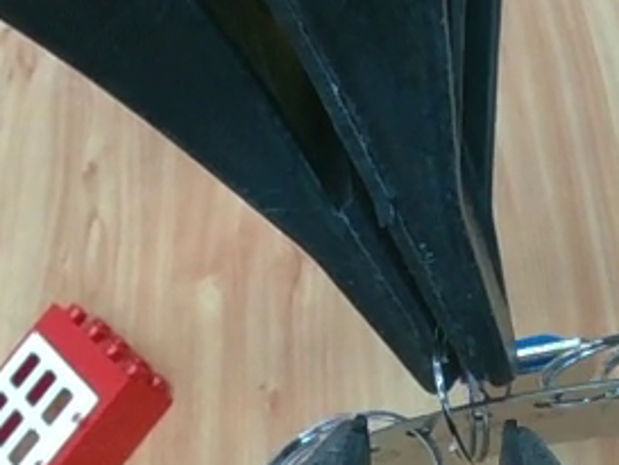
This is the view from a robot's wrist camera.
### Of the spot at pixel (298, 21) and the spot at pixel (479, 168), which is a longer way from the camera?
The spot at pixel (479, 168).

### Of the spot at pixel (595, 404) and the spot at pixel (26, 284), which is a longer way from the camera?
The spot at pixel (26, 284).

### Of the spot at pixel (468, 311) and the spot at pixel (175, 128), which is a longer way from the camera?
The spot at pixel (468, 311).

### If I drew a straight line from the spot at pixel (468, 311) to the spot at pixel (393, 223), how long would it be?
2.1 cm.

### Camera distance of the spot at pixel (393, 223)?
12.7 cm.

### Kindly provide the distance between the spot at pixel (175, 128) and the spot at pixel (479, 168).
5.2 cm.

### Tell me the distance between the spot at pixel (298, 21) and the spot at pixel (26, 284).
42.9 cm.

